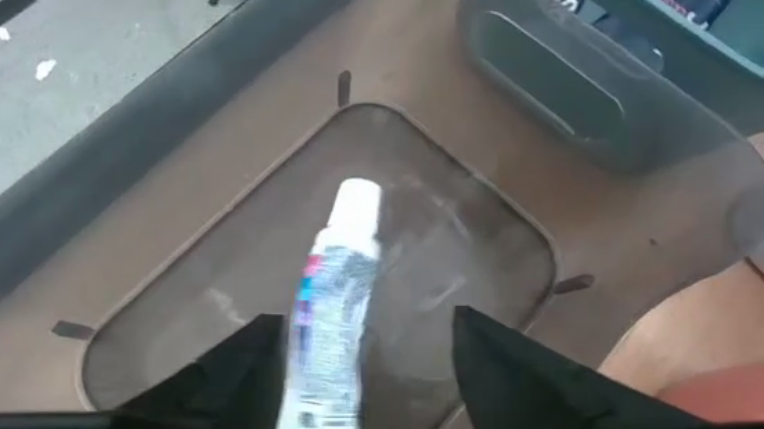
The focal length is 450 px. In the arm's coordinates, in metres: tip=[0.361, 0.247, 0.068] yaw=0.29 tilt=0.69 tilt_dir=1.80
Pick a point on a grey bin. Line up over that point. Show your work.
Grey bin: at (177, 316)
Where the gripper would land: (344, 352)
Error right in the image ≈ -0.067 m
Error up in the image ≈ 0.014 m
Image right, in the arm's axes = (cos(yaw), sin(yaw)) = (cos(0.29), sin(0.29)) = (0.958, 0.286)
Image up, in the arm's axes = (-sin(yaw), cos(yaw)) = (-0.286, 0.958)
Move = error right · image right + error up · image up = -0.067 · (0.958, 0.286) + 0.014 · (-0.286, 0.958) = (-0.068, -0.006) m
Target = tip + move = (0.361, 0.247) + (-0.068, -0.006) = (0.293, 0.241) m
Distance to move = √((-0.068)² + (-0.006)²) = 0.068 m
Lined up before moving (within 0.02 m)? 0.068 ≥ 0.02, so no
